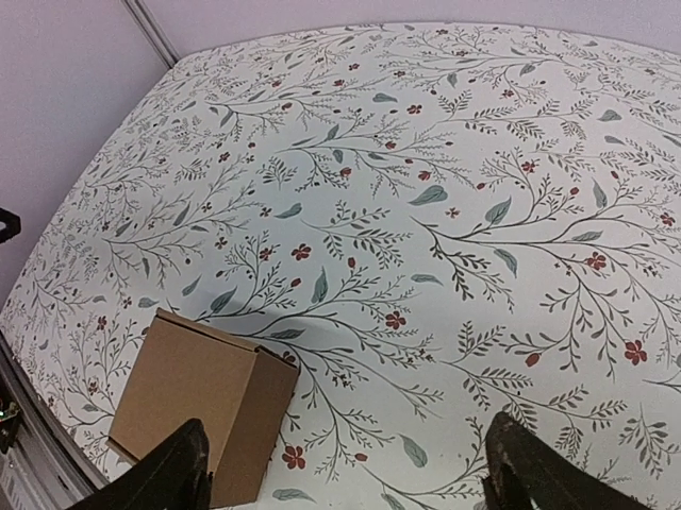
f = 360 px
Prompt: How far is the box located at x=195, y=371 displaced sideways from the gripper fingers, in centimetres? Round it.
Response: For the box located at x=195, y=371: 10 centimetres to the left.

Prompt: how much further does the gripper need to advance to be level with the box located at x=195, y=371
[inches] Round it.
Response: I'd say 4 inches.

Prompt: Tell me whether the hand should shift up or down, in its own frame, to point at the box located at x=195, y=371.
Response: For pointing at the box located at x=195, y=371, the required vertical shift in the tool frame is down.

